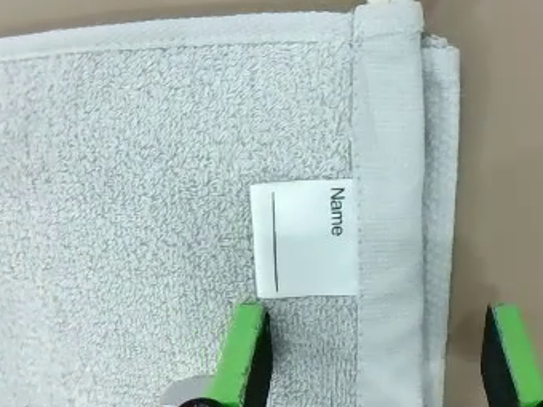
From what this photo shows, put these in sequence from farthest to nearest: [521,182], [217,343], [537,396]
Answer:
[217,343] > [521,182] > [537,396]

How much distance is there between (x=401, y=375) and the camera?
0.504ft

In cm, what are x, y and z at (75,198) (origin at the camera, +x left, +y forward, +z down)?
(5.9, 16.6, -0.1)

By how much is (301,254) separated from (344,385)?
0.04 m

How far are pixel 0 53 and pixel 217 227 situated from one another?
0.285 feet

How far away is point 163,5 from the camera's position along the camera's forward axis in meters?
0.15

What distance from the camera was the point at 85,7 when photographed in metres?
0.15

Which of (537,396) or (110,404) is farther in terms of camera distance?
(110,404)

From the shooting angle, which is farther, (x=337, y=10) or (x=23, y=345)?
(x=23, y=345)

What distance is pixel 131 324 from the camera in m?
0.17

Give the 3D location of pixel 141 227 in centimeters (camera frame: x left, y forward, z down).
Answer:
(3.7, 16.3, 0.7)

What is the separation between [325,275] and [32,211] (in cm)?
9.3

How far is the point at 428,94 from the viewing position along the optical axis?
135 mm

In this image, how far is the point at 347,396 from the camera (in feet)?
0.53

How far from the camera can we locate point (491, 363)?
0.12m

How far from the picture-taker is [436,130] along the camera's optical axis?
137 millimetres

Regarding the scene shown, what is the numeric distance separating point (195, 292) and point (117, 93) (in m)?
0.06

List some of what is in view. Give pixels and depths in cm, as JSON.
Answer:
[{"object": "name tag", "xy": [304, 238], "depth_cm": 15.0}]
